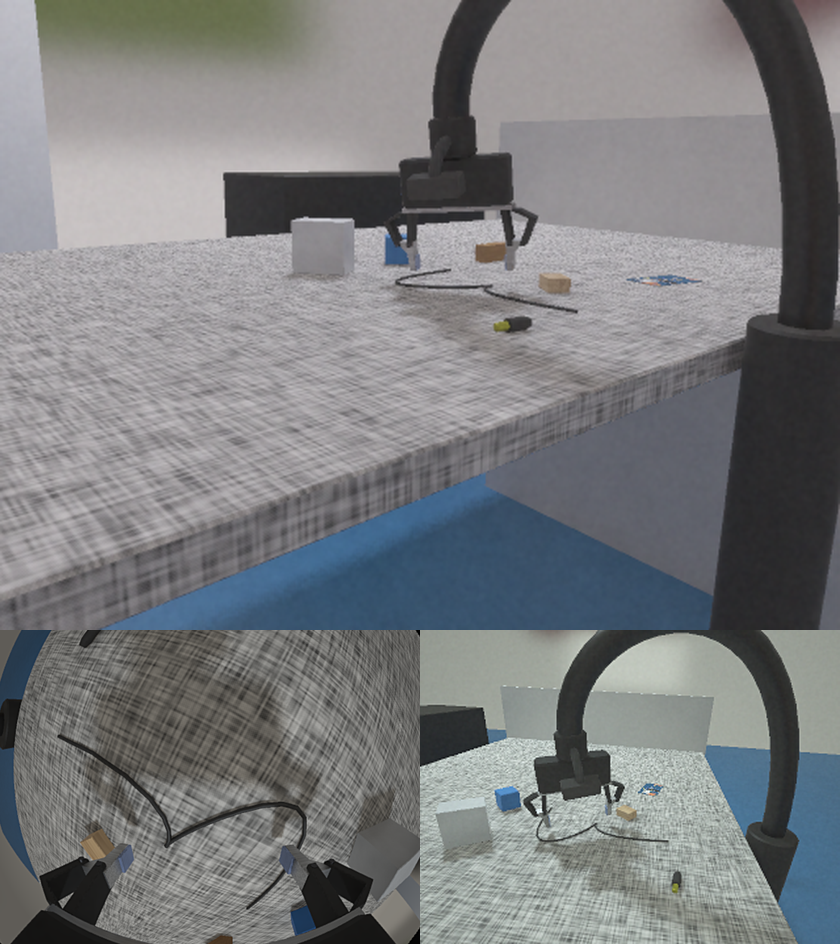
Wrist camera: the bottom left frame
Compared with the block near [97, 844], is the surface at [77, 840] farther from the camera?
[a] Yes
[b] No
a
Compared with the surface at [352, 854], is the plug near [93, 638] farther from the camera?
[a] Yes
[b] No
b
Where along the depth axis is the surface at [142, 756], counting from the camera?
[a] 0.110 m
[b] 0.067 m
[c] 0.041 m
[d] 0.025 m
a
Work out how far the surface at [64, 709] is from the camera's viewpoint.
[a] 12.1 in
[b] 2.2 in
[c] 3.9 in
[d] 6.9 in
c
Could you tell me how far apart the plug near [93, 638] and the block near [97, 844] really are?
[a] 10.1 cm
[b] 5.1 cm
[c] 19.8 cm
c
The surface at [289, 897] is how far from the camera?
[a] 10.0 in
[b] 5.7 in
b
